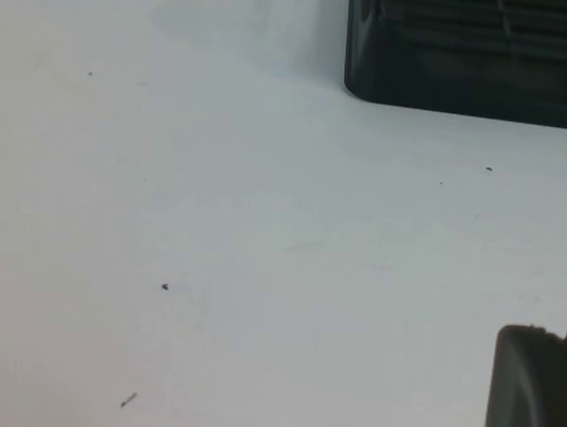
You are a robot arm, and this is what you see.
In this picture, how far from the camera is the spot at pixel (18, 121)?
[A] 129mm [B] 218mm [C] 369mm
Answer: C
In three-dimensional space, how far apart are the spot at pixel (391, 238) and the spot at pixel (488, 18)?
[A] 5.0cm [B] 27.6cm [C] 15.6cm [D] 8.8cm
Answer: C
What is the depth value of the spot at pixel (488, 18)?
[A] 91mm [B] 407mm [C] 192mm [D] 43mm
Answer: B
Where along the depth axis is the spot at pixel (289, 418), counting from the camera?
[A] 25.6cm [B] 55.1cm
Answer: A
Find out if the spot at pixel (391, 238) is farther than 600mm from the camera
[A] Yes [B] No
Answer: B
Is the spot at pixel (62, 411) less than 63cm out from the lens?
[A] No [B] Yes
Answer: B
